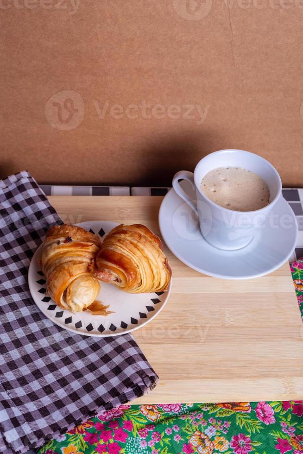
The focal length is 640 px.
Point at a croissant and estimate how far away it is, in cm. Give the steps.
Location: (70, 266)
Edge pixels: (65, 224), (75, 312)
Span in the image = sqrt((75 - 65)**2 + (312 - 224)**2) = 89 px
Physical span ~ 8.5 cm
Depth = focal length * physical span / span in the image = 640 * 8.5 / 89 = 61.1 cm
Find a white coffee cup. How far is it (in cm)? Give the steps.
Location: (222, 217)
Edge pixels: (220, 249), (237, 149)
Span in the image = sqrt((237 - 220)**2 + (249 - 149)**2) = 101 px
Physical span ~ 10.8 cm
Depth = focal length * physical span / span in the image = 640 * 10.8 / 101 = 68.4 cm
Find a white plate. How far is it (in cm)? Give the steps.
Location: (109, 295)
Edge pixels: (28, 281), (156, 315)
Span in the image = sqrt((156 - 28)**2 + (315 - 281)**2) = 132 px
Physical span ~ 13.3 cm
Depth = focal length * physical span / span in the image = 640 * 13.3 / 132 = 64.5 cm
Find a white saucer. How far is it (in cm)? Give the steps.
Location: (227, 261)
Edge pixels: (160, 230), (292, 251)
Span in the image = sqrt((292 - 160)**2 + (251 - 230)**2) = 134 px
Physical span ~ 14.7 cm
Depth = focal length * physical span / span in the image = 640 * 14.7 / 134 = 70.2 cm
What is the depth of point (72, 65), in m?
0.703
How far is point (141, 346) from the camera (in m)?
0.641
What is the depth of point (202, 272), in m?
0.672
